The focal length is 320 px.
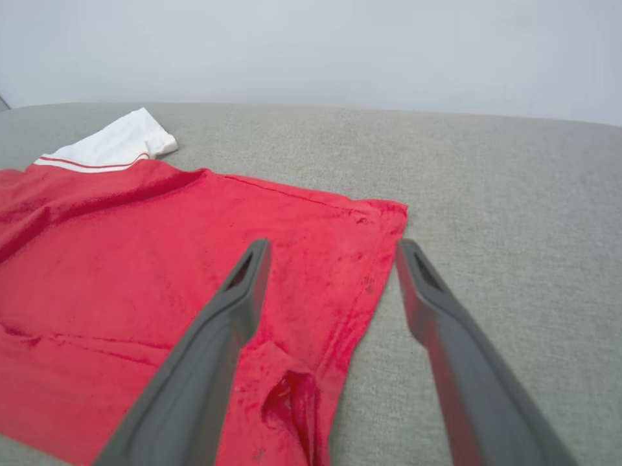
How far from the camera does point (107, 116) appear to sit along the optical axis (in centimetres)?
48.2

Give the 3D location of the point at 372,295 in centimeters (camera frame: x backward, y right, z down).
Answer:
(-21.8, 4.3, 4.3)

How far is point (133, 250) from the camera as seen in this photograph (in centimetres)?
26.9

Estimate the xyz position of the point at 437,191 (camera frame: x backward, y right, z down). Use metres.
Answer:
(-0.284, 0.115, -0.038)

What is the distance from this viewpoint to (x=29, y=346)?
0.736 feet

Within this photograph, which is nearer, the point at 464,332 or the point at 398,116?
the point at 464,332

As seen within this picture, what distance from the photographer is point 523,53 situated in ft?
1.499

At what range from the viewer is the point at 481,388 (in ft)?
0.195

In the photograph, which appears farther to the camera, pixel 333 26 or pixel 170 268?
pixel 333 26

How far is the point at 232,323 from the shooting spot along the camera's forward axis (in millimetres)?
77

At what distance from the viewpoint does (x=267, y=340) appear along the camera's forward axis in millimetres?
201

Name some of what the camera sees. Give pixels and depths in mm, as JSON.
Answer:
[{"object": "red cloth", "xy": [142, 259], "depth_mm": 261}]

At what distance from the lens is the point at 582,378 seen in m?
0.175

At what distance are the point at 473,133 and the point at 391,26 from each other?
256mm

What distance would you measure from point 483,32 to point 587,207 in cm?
34.4

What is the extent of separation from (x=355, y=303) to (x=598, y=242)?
0.202 metres

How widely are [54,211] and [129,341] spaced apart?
0.173m

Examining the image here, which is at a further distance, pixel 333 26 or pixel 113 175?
pixel 333 26
